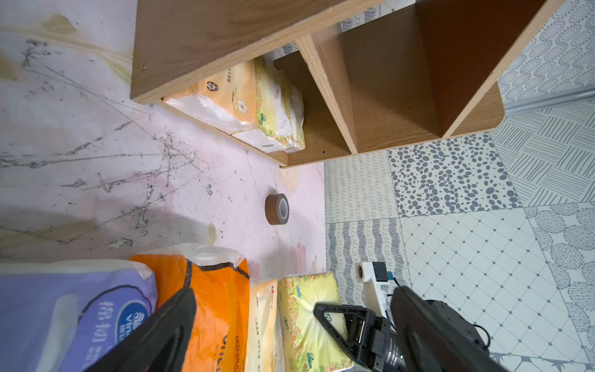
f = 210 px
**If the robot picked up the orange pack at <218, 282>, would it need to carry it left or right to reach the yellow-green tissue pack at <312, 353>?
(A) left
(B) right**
B

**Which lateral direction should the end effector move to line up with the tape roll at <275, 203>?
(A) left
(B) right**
A

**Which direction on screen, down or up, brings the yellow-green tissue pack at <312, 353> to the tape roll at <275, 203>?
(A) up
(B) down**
A

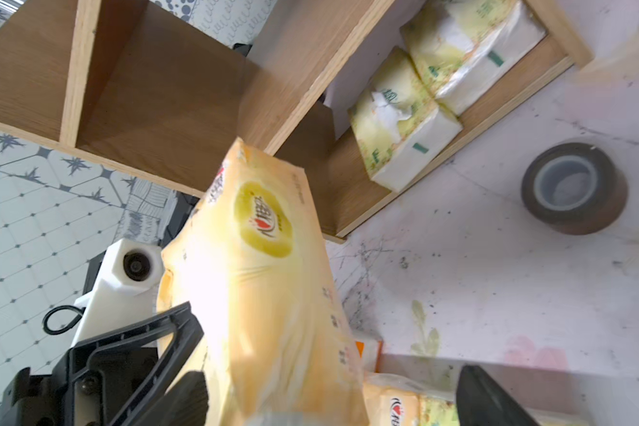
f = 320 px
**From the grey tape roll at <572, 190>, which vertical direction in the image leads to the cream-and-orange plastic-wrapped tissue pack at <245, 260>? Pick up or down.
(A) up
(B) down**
B

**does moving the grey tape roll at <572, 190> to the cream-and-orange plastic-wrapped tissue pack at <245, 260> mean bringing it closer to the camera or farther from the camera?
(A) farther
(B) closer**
B

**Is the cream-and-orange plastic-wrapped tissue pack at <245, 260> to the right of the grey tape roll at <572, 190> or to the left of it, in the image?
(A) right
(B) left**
B

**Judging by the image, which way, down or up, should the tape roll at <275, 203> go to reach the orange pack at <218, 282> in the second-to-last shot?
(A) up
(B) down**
B

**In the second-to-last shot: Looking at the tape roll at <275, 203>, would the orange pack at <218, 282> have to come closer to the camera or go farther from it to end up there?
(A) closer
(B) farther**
B

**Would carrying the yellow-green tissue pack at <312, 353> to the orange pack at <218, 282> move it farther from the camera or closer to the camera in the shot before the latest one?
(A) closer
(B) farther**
A

